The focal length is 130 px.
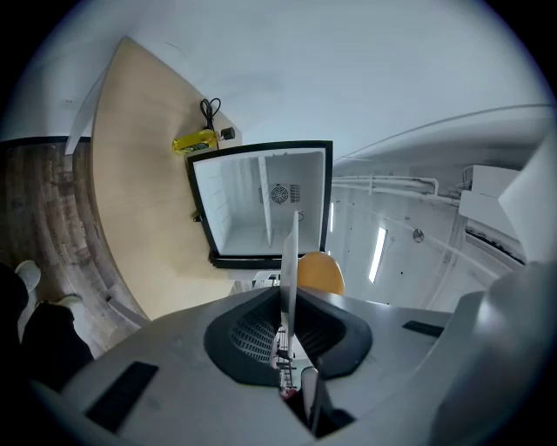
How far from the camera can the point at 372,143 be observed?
3.606 feet

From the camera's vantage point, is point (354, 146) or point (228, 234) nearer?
point (228, 234)

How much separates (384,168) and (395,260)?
6.431ft

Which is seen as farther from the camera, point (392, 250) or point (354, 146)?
point (392, 250)

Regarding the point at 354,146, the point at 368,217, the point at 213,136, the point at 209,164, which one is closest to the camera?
the point at 213,136

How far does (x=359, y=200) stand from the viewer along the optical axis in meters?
3.704

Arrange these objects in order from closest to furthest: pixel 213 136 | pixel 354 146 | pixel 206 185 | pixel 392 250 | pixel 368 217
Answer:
1. pixel 213 136
2. pixel 206 185
3. pixel 354 146
4. pixel 392 250
5. pixel 368 217

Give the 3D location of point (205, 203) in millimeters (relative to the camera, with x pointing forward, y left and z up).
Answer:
(421, 261, 66)

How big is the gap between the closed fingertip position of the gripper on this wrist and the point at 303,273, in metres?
0.020

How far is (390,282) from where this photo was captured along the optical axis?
235.3cm

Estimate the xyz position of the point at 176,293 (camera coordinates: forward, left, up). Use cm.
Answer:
(29.2, 30.1, -20.8)

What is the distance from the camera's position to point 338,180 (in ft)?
11.021

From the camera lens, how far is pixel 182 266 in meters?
0.340

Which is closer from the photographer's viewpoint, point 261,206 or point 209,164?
point 209,164

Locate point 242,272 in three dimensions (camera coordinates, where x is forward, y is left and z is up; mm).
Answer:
(498, 153, -202)

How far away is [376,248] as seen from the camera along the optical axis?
6.785 ft

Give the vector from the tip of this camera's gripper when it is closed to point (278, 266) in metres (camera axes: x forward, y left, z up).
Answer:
(0.364, 0.017, -0.114)

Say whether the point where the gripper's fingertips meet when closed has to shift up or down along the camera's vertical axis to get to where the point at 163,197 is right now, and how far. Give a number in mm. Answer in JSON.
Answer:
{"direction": "up", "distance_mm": 121}

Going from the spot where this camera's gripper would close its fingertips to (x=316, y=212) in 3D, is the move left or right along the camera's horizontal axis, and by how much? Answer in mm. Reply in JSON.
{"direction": "right", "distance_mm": 118}

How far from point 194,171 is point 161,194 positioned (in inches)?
5.15

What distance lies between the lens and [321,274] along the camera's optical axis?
0.409 feet

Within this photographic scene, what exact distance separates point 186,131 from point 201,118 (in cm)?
13.7

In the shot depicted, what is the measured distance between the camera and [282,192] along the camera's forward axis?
0.585 metres

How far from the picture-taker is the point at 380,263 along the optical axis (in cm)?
200.2

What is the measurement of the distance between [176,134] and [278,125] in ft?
2.448

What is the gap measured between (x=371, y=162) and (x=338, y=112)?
7.038 feet

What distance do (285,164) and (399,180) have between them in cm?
184.5
